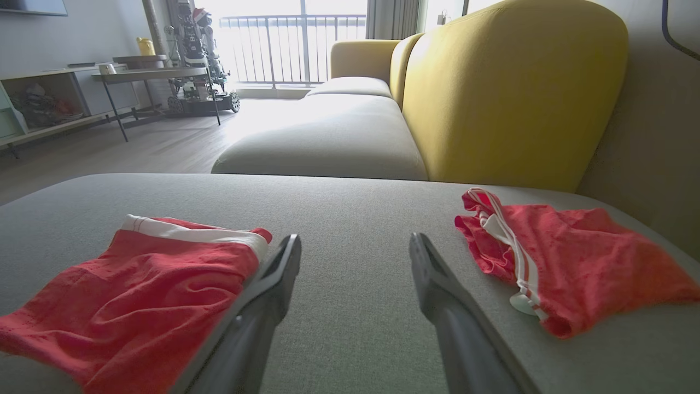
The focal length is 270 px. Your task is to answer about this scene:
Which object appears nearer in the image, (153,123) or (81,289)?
(81,289)

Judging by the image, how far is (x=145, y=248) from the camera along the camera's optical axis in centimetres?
25.3

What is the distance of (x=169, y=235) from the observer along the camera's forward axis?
261mm

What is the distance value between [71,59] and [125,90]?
1.435 feet

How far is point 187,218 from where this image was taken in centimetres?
36.1

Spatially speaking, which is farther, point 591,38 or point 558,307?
point 591,38

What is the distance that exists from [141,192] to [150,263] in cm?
28.0

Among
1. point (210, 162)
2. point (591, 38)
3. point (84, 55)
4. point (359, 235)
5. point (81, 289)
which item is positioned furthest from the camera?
point (84, 55)

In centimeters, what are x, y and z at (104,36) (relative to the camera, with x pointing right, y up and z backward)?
(-213.2, 138.8, -224.4)

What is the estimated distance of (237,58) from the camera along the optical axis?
3.314 m

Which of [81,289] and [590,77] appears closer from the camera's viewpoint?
[81,289]

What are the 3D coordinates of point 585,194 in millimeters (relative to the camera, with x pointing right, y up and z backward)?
(469, 3, -522)

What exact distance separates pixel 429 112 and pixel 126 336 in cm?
73.3

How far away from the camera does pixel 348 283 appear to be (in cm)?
26.0

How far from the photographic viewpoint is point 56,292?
0.203 m

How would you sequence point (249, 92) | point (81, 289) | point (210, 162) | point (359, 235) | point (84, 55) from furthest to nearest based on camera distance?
1. point (249, 92)
2. point (84, 55)
3. point (210, 162)
4. point (359, 235)
5. point (81, 289)

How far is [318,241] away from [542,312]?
223 mm

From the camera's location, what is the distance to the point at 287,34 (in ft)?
10.290

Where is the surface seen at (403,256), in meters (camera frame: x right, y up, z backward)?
(0.059, -0.066, -0.293)

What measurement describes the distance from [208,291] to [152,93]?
2.952m

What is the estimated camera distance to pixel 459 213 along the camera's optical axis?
37.0 cm

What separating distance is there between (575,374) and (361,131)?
695mm

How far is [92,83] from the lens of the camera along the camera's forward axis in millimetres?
1880
